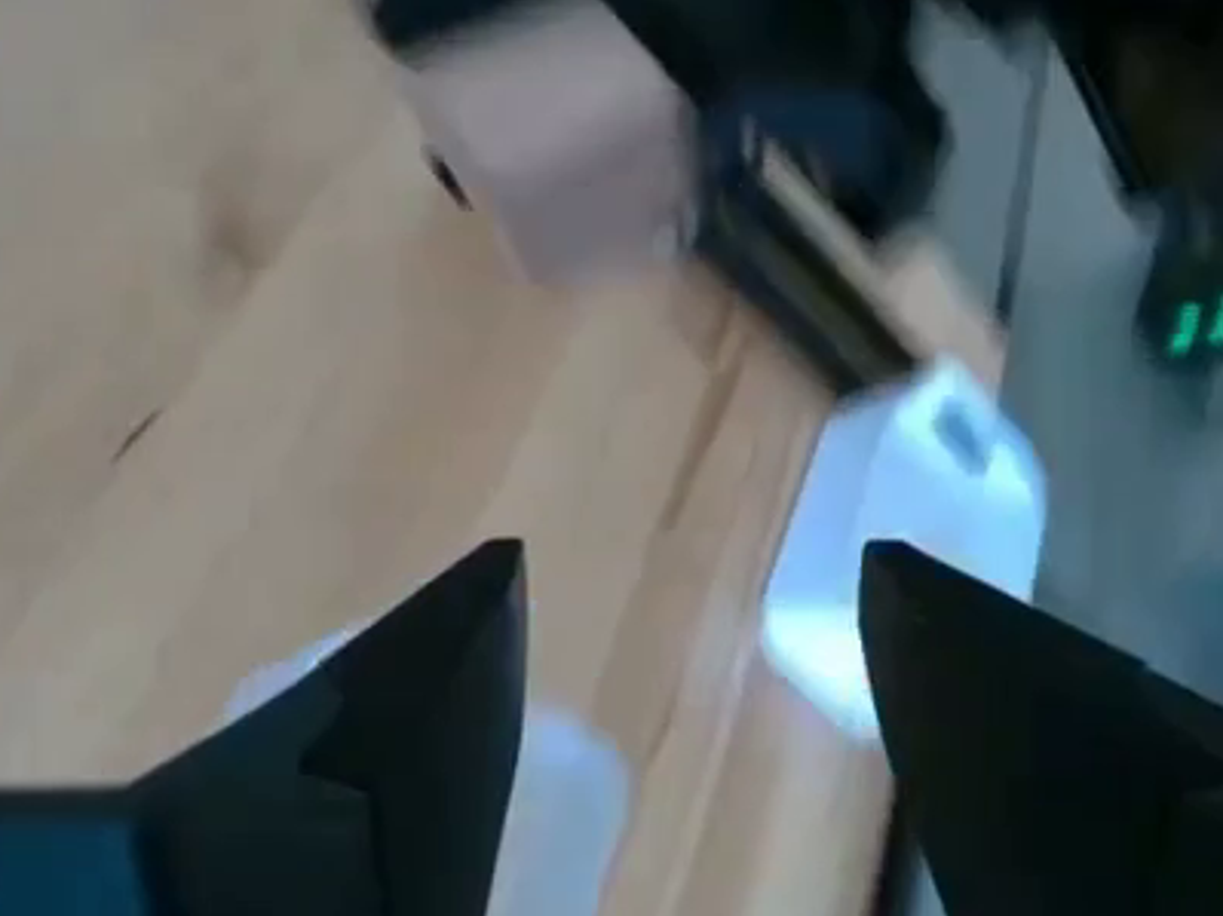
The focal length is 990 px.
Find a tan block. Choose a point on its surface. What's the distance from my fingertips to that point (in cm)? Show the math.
Where the fingertips would meet: pixel (682, 604), depth ≈ 10.9 cm
Tan block: pixel (565, 154), depth ≈ 13.8 cm
Ahead = object depth − fingertip depth = 13.8 − 10.9 = 2.9 cm
Right of the fingertips ≈ -1.3 cm
Down from the fingertips ≈ -5.8 cm
Total distance = √(ahead² + right² + down²) = √(2.9² + (-1.3)² + (-5.8)²) = 6.6 cm
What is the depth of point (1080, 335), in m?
3.099
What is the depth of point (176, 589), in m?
0.370
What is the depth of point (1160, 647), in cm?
295.3
